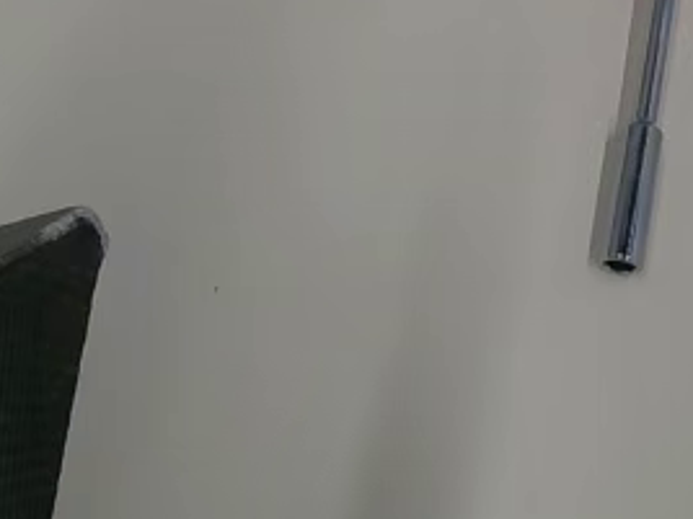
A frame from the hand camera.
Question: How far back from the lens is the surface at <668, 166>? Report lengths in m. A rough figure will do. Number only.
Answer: 0.21

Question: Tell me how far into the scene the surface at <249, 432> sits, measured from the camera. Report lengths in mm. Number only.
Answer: 182

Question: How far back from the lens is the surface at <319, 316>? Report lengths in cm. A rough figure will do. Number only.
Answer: 19

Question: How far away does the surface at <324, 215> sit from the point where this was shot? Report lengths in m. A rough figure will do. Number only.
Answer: 0.20

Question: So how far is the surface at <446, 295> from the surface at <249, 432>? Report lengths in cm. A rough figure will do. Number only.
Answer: 5

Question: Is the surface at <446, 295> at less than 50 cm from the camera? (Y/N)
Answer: Y

